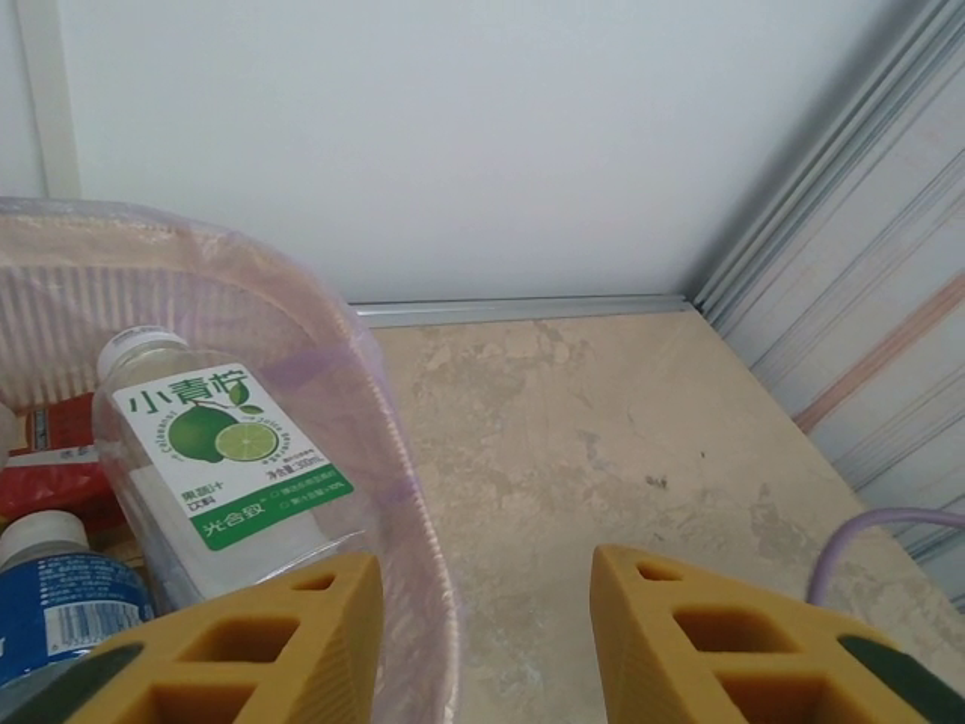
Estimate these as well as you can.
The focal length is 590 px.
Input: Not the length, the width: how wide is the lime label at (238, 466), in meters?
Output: 0.052 meters.
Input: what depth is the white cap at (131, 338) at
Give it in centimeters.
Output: 25.4 centimeters.
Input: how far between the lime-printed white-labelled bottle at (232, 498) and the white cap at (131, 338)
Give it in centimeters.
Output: 10.6 centimeters.
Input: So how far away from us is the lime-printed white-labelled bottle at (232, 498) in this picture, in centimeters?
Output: 19.6 centimeters.
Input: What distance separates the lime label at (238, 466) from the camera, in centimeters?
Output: 20.9 centimeters.
